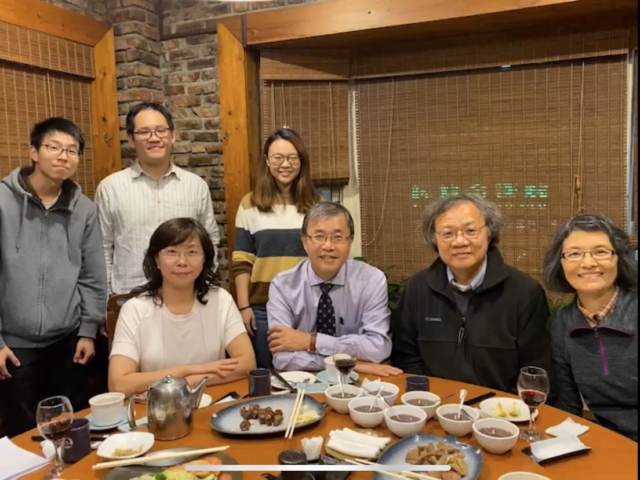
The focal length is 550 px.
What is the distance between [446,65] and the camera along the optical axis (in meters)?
3.46

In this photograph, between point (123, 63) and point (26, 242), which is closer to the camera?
point (26, 242)

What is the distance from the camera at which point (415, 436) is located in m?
1.40

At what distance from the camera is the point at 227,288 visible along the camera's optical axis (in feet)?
12.5

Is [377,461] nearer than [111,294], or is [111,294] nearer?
[377,461]

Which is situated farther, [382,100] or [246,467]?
[382,100]

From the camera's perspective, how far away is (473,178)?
3.51 metres

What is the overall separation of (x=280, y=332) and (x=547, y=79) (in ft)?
7.60

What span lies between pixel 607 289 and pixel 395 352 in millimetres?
838

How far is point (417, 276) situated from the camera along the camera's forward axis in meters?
2.28

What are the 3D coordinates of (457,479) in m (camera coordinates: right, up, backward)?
(0.30, -0.53, -1.21)

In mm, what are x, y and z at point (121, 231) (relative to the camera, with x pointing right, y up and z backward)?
(-1053, 48, -2894)

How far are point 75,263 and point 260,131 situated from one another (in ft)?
5.14

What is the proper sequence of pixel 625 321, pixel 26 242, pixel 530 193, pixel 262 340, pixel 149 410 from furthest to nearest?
pixel 530 193 → pixel 262 340 → pixel 26 242 → pixel 625 321 → pixel 149 410

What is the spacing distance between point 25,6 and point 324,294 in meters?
2.42

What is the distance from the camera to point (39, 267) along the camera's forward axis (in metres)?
2.46

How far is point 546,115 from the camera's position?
3.31 metres

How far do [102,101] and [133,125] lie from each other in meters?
0.98

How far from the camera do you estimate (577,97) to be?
3.22 m

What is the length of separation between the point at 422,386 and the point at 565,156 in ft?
7.15

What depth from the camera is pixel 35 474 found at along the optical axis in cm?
136

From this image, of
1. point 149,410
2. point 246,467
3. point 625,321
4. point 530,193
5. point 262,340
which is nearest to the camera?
point 246,467

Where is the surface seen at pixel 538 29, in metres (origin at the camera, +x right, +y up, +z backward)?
(1.29, 1.25, -3.24)
